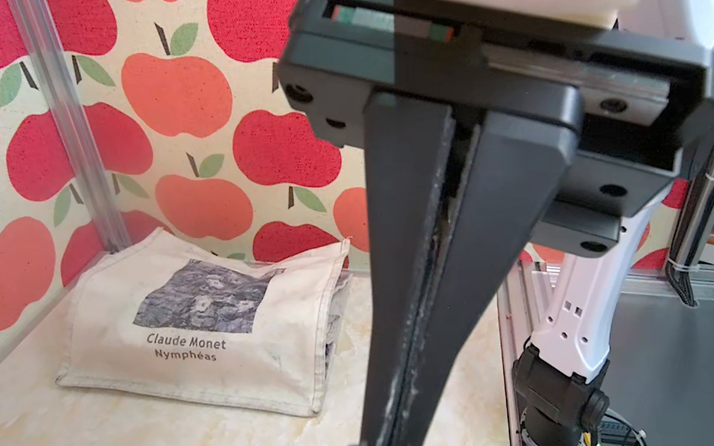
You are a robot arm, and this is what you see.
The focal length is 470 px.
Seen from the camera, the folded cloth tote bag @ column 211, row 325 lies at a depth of 63cm.
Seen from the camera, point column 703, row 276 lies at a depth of 74cm.
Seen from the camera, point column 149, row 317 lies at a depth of 64cm.
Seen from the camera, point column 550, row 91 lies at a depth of 10cm.
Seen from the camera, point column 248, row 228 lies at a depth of 89cm.
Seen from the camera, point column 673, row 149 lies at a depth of 11cm.
